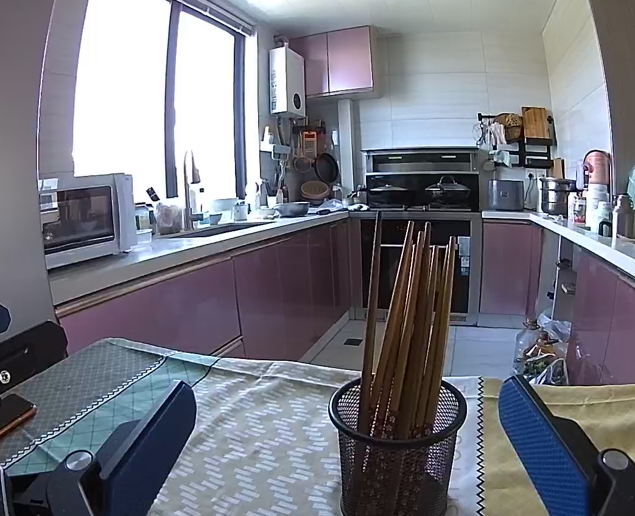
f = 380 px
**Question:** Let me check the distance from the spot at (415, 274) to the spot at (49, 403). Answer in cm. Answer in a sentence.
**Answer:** A string stretched from the spot at (415, 274) to the spot at (49, 403) would measure 47.8 cm.

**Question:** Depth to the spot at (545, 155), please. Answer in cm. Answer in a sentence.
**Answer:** The camera is separated from the spot at (545, 155) by 243.0 cm.

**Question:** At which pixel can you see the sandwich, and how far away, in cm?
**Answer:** I can't answer that: there isn't a sandwich in the photo.

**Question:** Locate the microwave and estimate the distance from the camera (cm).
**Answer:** (84, 218), 93.6 cm

